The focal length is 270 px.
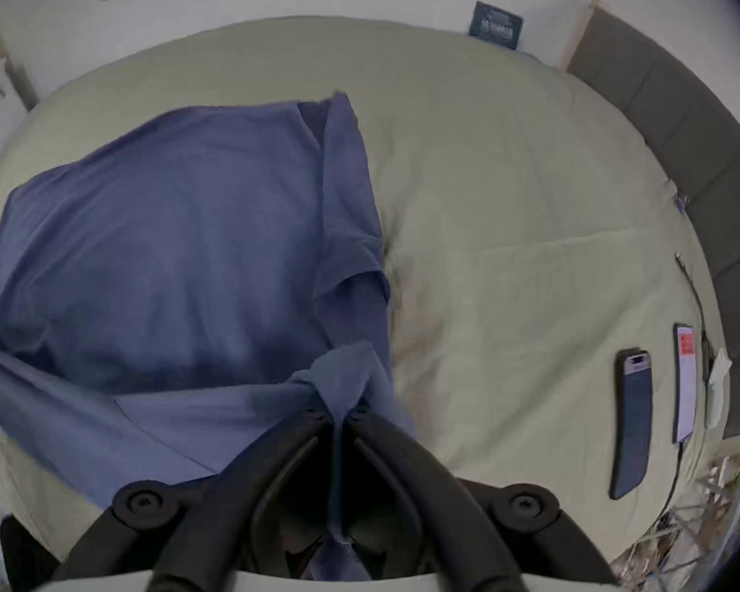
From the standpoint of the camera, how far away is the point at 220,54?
31.6 cm

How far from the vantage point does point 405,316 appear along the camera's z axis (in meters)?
0.181

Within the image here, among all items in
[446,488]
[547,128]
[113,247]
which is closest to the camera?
[446,488]

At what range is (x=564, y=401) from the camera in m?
0.173

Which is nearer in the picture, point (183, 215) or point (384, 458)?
point (384, 458)

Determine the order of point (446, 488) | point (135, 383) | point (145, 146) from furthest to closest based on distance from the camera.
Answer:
point (145, 146)
point (135, 383)
point (446, 488)

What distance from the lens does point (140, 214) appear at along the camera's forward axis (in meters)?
0.177

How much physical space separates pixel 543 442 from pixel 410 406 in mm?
114

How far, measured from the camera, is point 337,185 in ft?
0.639

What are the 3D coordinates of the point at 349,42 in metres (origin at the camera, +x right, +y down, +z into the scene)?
(-0.024, -0.472, 0.358)

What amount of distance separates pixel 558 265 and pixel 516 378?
11.5 cm

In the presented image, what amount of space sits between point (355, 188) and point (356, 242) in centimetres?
5.2

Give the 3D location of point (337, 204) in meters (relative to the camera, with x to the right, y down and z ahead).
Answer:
(-0.023, -0.067, 0.191)

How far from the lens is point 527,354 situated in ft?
0.596

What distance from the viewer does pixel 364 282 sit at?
165mm

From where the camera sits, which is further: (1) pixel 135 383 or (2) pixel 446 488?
(1) pixel 135 383

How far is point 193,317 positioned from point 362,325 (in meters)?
0.116

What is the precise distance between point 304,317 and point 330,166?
0.122 m

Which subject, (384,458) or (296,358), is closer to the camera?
(384,458)

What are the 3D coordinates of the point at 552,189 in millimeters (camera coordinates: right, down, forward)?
(208, -113, 247)

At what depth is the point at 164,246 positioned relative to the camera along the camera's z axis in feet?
0.562

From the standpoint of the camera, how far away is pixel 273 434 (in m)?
0.075

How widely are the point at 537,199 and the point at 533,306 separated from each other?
4.78 inches
